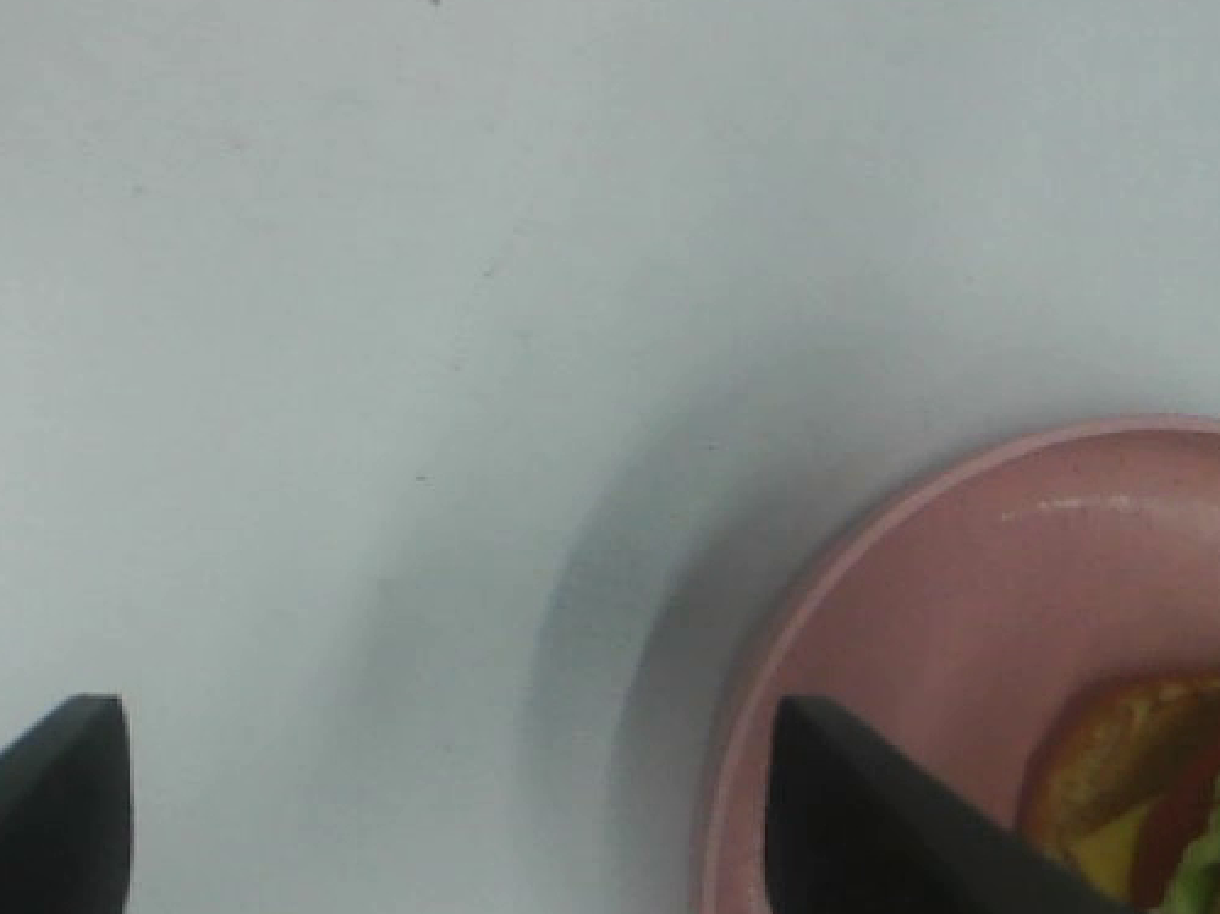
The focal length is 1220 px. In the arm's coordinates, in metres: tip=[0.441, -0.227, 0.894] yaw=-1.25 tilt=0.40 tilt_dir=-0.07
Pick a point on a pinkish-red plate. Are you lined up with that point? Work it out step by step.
Pinkish-red plate: at (932, 634)
Where the gripper would land: (339, 616)
Offset right in the picture: about 0.130 m
Offset up in the picture: about -0.005 m
Picture right, in the arm's axes = (cos(yaw), sin(yaw)) = (cos(-1.25), sin(-1.25)) = (0.315, -0.949)
Picture up, in the arm's axes = (-sin(yaw), cos(yaw)) = (0.949, 0.315)
Move = offset right * picture right + offset up * picture up = 0.130 * (0.315, -0.949) + (-0.005) * (0.949, 0.315) = (0.036, -0.125) m
Goal = tip + move = (0.441, -0.227) + (0.036, -0.125) = (0.477, -0.352) m
Distance to move = sqrt(0.036^2 + (-0.125)^2) = 0.130 m
Lined up (within 0.02 m)? 0.130 >= 0.02, so no
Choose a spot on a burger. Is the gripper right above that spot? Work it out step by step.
Burger: at (1145, 812)
Where the gripper would land: (339, 616)
Offset right in the picture: about 0.150 m
Offset up in the picture: about -0.034 m
Picture right, in the arm's axes = (cos(yaw), sin(yaw)) = (cos(-1.25), sin(-1.25)) = (0.315, -0.949)
Picture up, in the arm's axes = (-sin(yaw), cos(yaw)) = (0.949, 0.315)
Move = offset right * picture right + offset up * picture up = 0.150 * (0.315, -0.949) + (-0.034) * (0.949, 0.315) = (0.015, -0.153) m
Goal = tip + move = (0.441, -0.227) + (0.015, -0.153) = (0.456, -0.380) m
Distance to move = sqrt(0.015^2 + (-0.153)^2) = 0.154 m
Lined up (within 0.02 m)? 0.154 >= 0.02, so no
